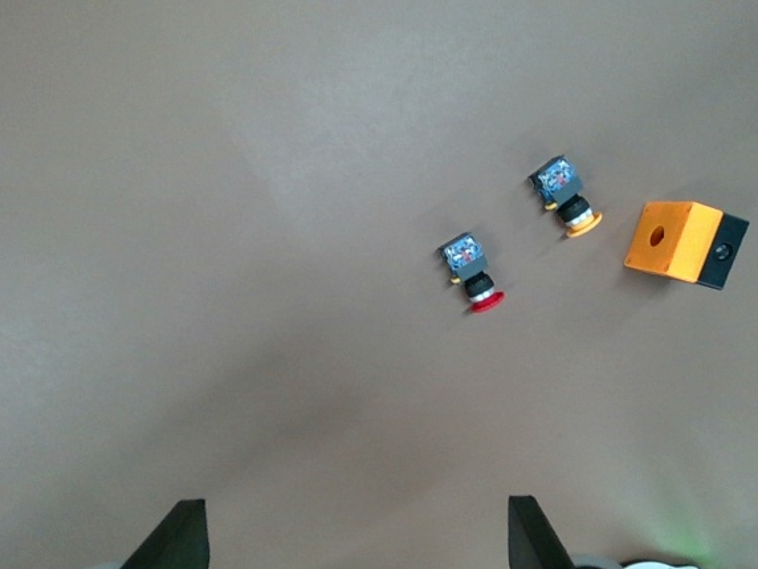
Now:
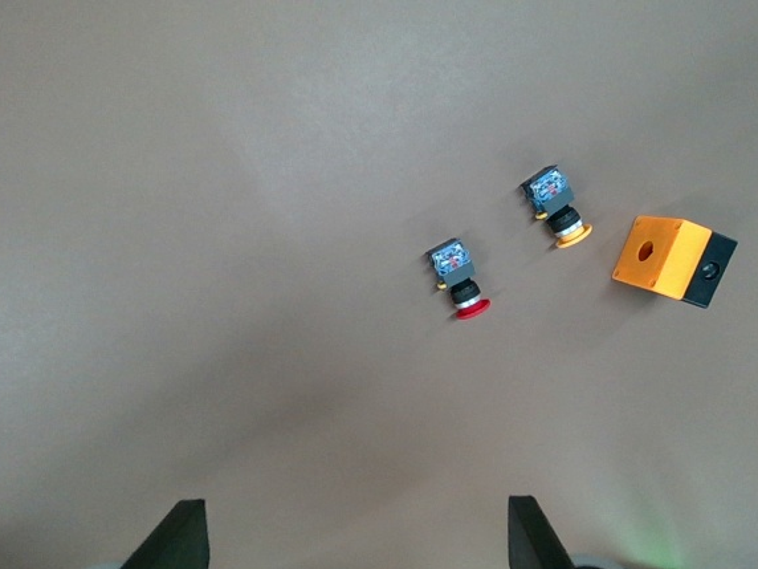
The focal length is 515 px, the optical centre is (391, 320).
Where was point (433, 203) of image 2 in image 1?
[443, 199]
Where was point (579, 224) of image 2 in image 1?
[589, 213]
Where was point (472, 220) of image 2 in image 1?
[482, 214]
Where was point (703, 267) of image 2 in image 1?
[715, 248]
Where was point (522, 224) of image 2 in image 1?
[533, 216]
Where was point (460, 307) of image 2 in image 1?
[475, 300]
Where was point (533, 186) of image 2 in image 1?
[541, 177]
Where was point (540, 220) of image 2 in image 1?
[549, 211]
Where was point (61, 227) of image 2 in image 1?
[79, 239]
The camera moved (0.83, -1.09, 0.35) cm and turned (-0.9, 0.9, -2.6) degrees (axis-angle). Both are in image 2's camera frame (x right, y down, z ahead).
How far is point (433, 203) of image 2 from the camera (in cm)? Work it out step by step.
Match in image 1: (443, 199)
Lens distortion: small
With the camera's turn undone = (443, 199) rotated by (0.9, -0.9, 2.6) degrees = (441, 193)
Shift in y = 193 - 203 = -10 px
Pixels from centre = 193 - 320 = -127 px
Depth = (focal length * move down - pixels from centre * move ahead) / shift = (515 * (-1.09) - (-127) * 0.35) / (-10) = (-561.35 - (-44.45)) / (-10) = -516.9 / (-10) = 51.7 cm
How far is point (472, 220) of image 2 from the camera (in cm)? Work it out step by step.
Match in image 1: (482, 214)
Lens distortion: small
With the camera's turn undone = (482, 214) rotated by (0.9, -0.9, 2.6) degrees = (479, 210)
Shift in y = 210 - 220 = -10 px
Pixels from centre = 210 - 320 = -110 px
Depth = (focal length * move down - pixels from centre * move ahead) / shift = (515 * (-1.09) - (-110) * 0.35) / (-10) = (-561.35 - (-38.5)) / (-10) = -522.85 / (-10) = 52.3 cm
